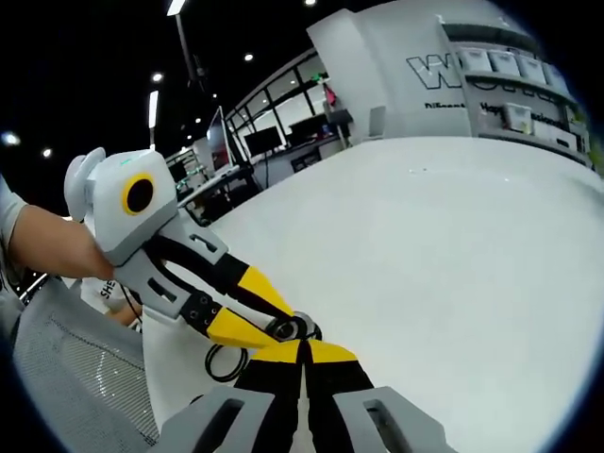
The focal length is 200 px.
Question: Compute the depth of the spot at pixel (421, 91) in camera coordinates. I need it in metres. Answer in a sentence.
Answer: The distance between the lens and the spot at pixel (421, 91) is 1.421 metres.

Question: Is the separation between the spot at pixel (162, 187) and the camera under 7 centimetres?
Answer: no

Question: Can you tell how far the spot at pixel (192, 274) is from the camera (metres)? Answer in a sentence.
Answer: Along the camera's viewing axis, the spot at pixel (192, 274) is 0.316 metres out.

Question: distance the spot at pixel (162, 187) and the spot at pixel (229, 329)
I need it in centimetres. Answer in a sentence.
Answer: The spot at pixel (162, 187) and the spot at pixel (229, 329) sit about 10.6 centimetres from each other.

